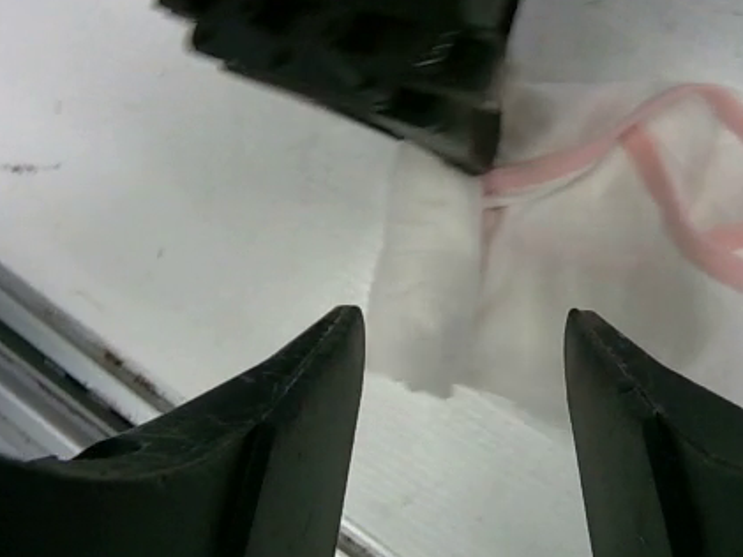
[INFO] distance from fingertips to the pink edging: 3.9 inches.
